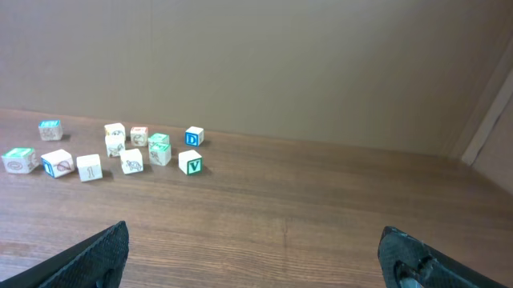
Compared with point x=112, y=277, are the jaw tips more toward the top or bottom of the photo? Top.
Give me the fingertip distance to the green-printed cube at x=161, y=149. 39.4 cm.
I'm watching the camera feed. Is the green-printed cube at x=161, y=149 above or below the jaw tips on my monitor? Above.
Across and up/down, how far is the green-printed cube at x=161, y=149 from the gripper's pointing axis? Left by 16.4 cm, then down by 12.7 cm.
